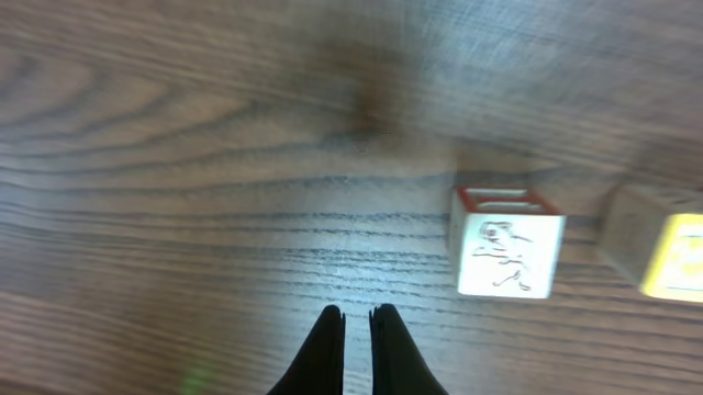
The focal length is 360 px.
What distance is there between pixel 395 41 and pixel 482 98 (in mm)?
37

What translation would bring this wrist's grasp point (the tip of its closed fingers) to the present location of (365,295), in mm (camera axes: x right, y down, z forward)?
(7, 10, 67)

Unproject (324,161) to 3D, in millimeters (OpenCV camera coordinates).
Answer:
(-11, -15, 144)

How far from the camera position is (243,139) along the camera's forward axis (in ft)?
0.47

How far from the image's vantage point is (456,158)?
137 mm

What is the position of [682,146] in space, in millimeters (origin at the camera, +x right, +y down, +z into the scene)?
(118, -19, 127)

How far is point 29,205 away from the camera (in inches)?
6.55

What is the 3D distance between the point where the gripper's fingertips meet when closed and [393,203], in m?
0.06

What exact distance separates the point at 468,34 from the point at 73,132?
0.17 m

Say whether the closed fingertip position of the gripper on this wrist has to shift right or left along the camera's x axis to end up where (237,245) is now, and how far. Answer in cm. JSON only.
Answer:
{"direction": "left", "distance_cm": 5.1}

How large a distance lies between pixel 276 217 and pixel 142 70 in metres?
0.08

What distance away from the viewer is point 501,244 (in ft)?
0.38

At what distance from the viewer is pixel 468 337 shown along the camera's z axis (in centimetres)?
16.3

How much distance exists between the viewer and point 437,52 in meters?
0.13

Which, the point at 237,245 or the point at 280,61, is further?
the point at 237,245

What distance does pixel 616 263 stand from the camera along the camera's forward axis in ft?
0.42

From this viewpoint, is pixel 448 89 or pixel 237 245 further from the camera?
pixel 237 245

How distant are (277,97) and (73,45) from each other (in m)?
0.08

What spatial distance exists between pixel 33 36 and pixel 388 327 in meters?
0.17

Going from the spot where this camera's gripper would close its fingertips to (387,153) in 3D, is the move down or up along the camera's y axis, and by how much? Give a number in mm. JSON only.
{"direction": "up", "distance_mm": 51}

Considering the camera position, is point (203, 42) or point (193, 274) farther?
point (193, 274)

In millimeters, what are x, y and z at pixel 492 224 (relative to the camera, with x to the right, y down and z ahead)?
(44, 8, 113)

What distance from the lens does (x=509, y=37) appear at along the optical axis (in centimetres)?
12.2

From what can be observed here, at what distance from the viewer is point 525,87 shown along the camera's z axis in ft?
0.41

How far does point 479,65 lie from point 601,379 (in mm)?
152

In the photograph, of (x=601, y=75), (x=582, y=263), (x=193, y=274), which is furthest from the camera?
(x=193, y=274)

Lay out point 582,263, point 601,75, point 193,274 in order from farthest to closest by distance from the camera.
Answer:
point 193,274
point 582,263
point 601,75
